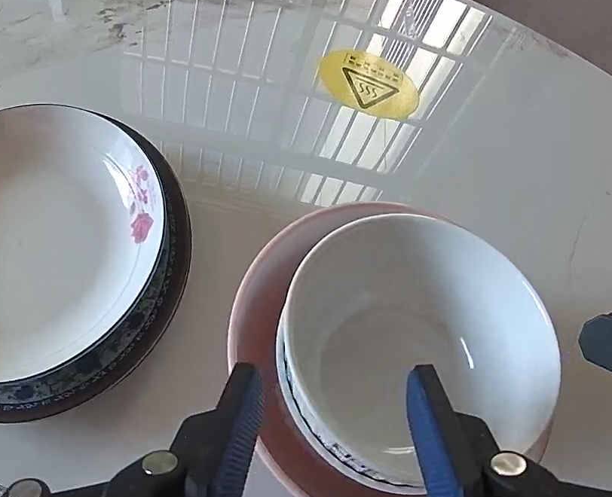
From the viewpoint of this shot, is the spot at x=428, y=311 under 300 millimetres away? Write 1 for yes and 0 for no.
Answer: 1
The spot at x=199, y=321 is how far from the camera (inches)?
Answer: The depth is 10 inches.
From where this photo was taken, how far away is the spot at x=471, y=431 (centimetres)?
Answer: 9 centimetres, roughly.
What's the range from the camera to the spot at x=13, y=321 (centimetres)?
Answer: 20 centimetres.
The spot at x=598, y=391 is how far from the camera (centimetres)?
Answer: Roughly 28 centimetres.
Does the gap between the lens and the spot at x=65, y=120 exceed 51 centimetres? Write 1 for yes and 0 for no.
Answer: 0
